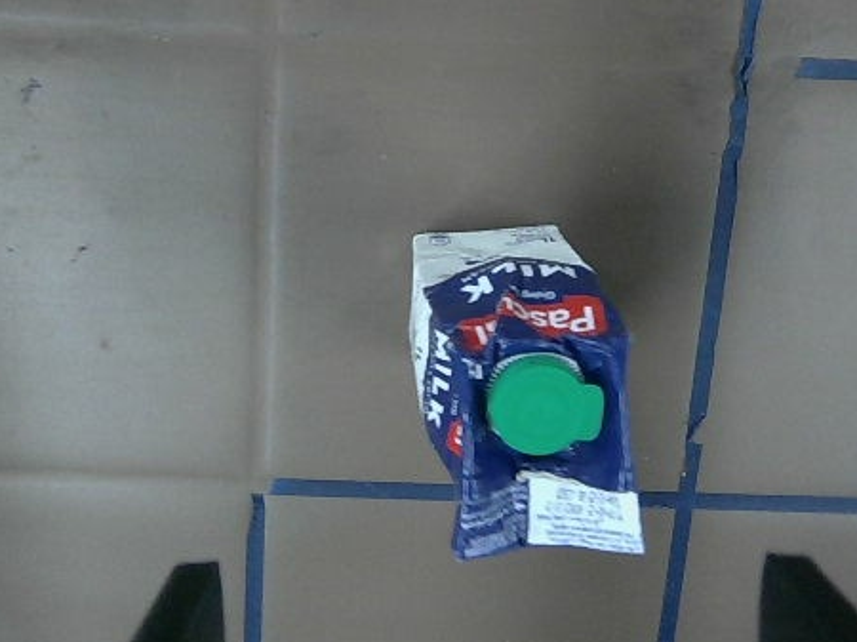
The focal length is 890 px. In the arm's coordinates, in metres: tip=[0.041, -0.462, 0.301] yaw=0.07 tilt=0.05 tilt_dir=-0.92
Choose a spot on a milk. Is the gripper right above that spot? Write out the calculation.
Milk: at (532, 395)
Spot straight below the gripper: (448, 380)
Gap right in the picture ≈ 0.026 m
Gap up in the picture ≈ -0.003 m
Picture right, in the arm's axes = (cos(yaw), sin(yaw)) = (cos(0.07), sin(0.07)) = (0.998, 0.070)
Picture up, in the arm's axes = (-sin(yaw), cos(yaw)) = (-0.070, 0.998)
Move = gap right × picture right + gap up × picture up = 0.026 × (0.998, 0.070) + (-0.003) × (-0.070, 0.998) = (0.026, -0.001) m
Target = tip + move = (0.041, -0.462) + (0.026, -0.001) = (0.067, -0.463) m
Distance to move = √(0.026² + (-0.001)²) = 0.026 m
Lined up (within 0.02 m)? 0.026 ≥ 0.02, so no
